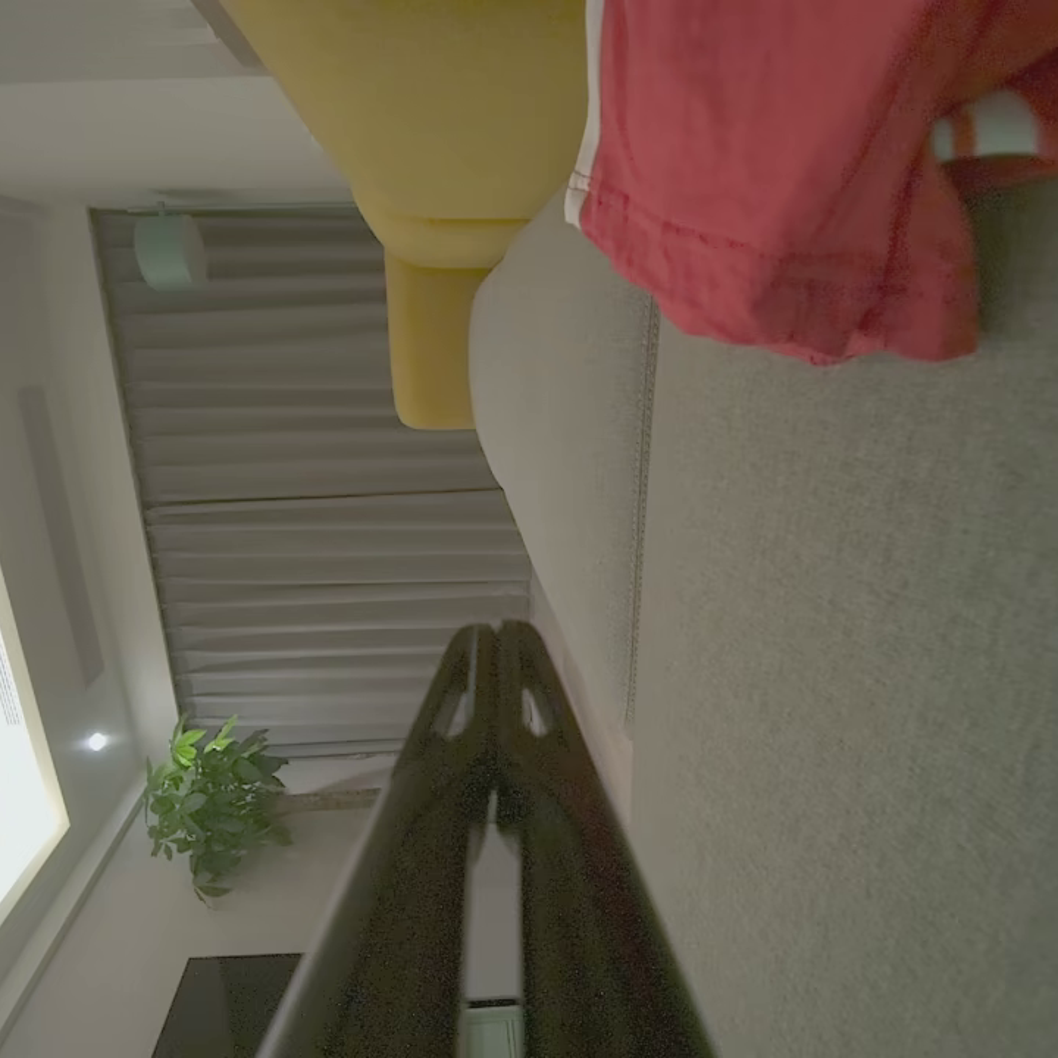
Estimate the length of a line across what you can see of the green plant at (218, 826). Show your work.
Physical size ~ 75.0 cm
Edge pixels: (213, 736), (222, 893)
Apparent size = sqrt((222 - 213)**2 + (893 - 736)**2) = 157 px
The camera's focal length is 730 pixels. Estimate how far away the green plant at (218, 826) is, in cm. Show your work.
Distance from the camera = focal length * physical size / apparent size = 730 * 75.0 / 157 = 348.7 cm
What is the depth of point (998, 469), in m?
0.147
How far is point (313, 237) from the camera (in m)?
3.443
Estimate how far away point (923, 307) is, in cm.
14.2
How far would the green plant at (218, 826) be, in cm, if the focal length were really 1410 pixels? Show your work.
Distance from the camera = focal length * physical size / apparent size = 1410 * 75.0 / 157 = 673.6 cm
